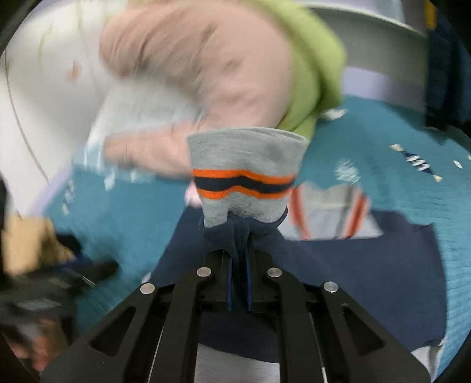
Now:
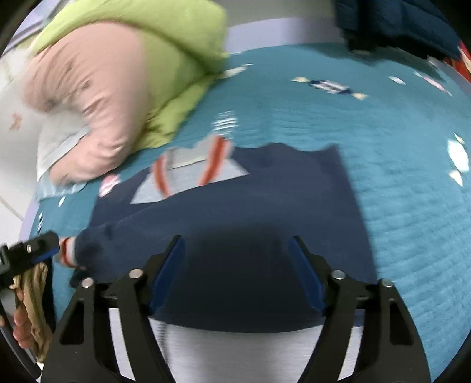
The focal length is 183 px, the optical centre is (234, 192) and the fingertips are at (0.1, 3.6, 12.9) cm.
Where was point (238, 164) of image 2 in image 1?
[375, 223]
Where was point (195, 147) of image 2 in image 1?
[326, 191]
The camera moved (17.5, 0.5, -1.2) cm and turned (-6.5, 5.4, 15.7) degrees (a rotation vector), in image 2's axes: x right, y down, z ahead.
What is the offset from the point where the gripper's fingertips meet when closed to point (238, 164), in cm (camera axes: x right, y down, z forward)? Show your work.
In image 1: (375, 223)
Lens distortion: too large to triangulate
Estimated depth ≈ 23.2 cm
Right of the camera ≈ 0.4 cm
Down from the camera ≈ -3.7 cm
From the fingertips = (right, down, depth) − fingertips = (0.4, -3.7, 23.2) − (0.1, 3.6, 12.9) = (0.3, -7.3, 10.3) cm
Is that point where the fingertips would close? no
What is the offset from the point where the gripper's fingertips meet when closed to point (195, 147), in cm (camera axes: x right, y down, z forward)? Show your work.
In image 1: (326, 191)
Lens distortion: too large to triangulate
Estimated depth ≈ 28.6 cm
Right of the camera ≈ -6.5 cm
Down from the camera ≈ -7.3 cm
From the fingertips = (right, down, depth) − fingertips = (-6.5, -7.3, 28.6) − (0.1, 3.6, 12.9) = (-6.6, -10.9, 15.7) cm
Is that point where the fingertips would close? no
